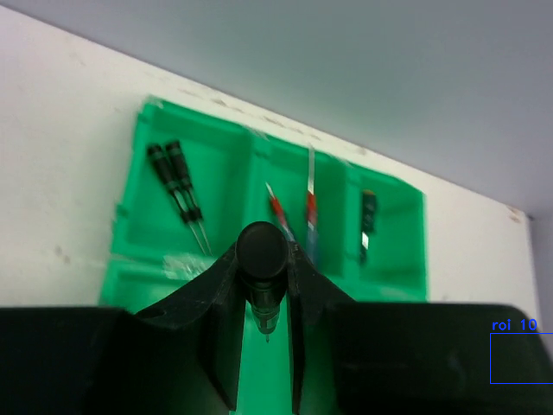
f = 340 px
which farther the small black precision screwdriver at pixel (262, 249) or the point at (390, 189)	point at (390, 189)
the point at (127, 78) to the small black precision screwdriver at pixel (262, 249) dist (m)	0.360
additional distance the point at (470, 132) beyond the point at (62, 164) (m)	0.142
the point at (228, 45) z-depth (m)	0.369
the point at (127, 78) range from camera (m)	0.380
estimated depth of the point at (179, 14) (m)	0.337
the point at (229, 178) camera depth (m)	0.396
